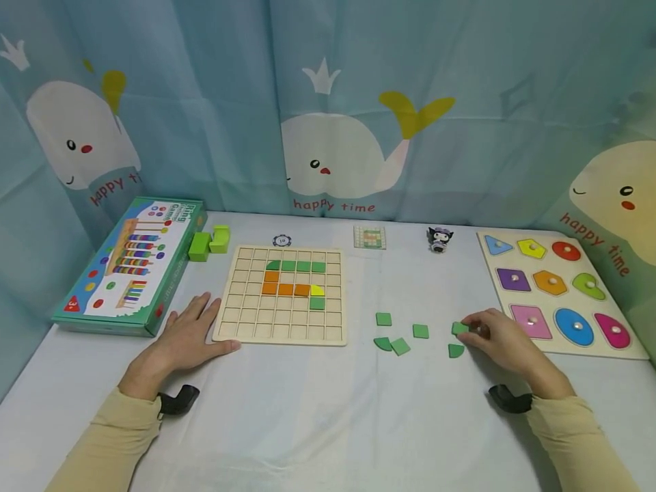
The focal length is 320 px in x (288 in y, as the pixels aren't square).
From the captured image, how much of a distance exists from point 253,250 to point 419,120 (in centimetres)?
40.8

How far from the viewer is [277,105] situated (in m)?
0.50

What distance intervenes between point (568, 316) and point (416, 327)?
0.29 m

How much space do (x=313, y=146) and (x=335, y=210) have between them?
193mm

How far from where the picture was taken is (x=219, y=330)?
1.764ft

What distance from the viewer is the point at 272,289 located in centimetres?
59.9

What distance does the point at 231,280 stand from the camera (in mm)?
607

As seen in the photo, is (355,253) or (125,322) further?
(355,253)

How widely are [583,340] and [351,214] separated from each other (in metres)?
0.49

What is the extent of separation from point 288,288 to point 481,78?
1.603ft

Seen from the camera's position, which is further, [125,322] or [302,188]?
[302,188]

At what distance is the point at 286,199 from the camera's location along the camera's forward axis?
690 mm

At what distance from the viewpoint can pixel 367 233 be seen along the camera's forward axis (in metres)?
0.72

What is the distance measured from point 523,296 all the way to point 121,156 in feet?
2.93

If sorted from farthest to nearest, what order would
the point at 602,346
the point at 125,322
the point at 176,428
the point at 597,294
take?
the point at 597,294 → the point at 602,346 → the point at 125,322 → the point at 176,428

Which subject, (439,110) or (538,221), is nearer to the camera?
(439,110)

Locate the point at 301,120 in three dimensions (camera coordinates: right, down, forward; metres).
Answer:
(-0.043, -0.224, 0.521)

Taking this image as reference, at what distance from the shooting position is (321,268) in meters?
0.65

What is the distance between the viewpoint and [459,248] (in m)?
0.71

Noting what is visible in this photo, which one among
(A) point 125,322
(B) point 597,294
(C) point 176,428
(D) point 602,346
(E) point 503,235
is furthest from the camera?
(E) point 503,235

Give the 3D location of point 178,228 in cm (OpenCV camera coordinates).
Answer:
(-29.3, -3.9, 63.0)

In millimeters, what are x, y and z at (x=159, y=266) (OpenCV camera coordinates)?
(-295, 40, 562)

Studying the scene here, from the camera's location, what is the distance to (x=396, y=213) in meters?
0.73
